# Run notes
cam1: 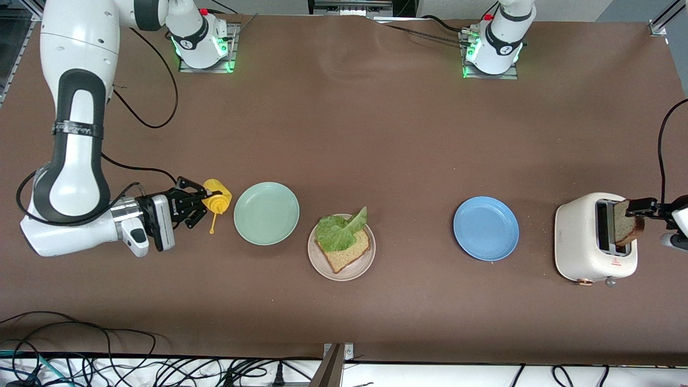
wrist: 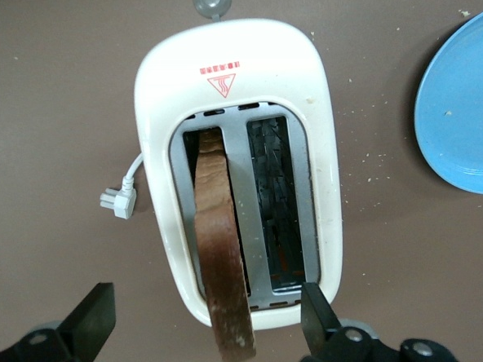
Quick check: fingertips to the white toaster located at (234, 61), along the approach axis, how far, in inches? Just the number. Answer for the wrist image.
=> 1.3
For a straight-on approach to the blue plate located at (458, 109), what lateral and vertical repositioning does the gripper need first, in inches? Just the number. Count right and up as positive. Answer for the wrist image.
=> 10.2, 4.4
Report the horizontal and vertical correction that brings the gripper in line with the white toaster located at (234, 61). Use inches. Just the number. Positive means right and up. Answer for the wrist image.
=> 0.5, 4.9
